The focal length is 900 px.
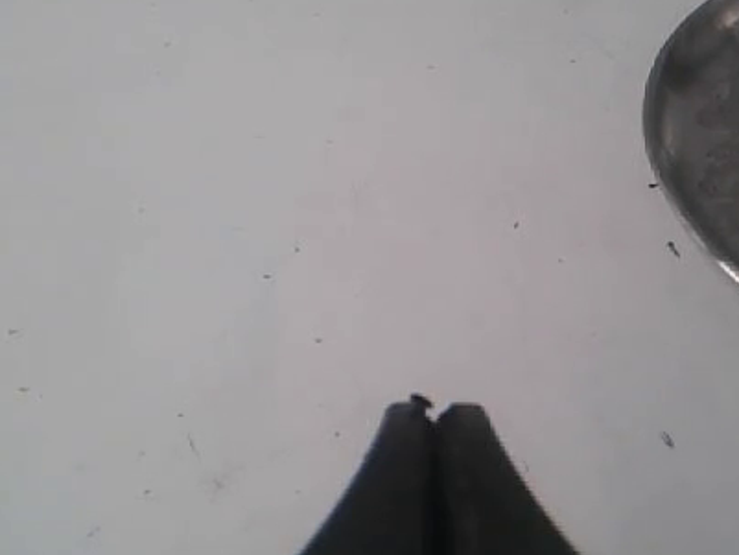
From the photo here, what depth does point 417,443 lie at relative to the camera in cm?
10.3

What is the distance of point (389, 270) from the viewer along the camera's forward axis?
31.1 cm

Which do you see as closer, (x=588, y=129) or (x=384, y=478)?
(x=384, y=478)

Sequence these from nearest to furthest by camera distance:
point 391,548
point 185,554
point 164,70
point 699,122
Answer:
1. point 391,548
2. point 185,554
3. point 699,122
4. point 164,70

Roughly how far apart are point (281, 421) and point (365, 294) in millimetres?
54

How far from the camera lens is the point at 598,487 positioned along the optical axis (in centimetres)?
24.4

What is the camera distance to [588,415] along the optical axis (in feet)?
0.852

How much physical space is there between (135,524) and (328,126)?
0.181 m

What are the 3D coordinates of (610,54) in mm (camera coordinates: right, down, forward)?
(105, -97, 385)

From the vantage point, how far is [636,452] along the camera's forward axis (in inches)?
9.81

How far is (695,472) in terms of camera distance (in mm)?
243

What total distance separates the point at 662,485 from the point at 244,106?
0.240 m

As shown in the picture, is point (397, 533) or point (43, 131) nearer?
point (397, 533)

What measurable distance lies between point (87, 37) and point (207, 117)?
10.6 cm

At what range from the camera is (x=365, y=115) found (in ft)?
1.237

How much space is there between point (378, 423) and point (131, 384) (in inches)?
3.19

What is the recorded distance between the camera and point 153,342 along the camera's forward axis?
303mm

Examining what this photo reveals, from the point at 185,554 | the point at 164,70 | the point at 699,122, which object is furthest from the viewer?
the point at 164,70

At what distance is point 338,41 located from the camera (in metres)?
0.421

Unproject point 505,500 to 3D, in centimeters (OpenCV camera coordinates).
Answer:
(1.4, 2.2, 9.1)

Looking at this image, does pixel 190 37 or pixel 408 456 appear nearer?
pixel 408 456

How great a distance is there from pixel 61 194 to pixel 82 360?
0.091 metres

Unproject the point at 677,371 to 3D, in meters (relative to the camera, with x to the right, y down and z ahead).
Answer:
(0.091, 0.028, 0.266)
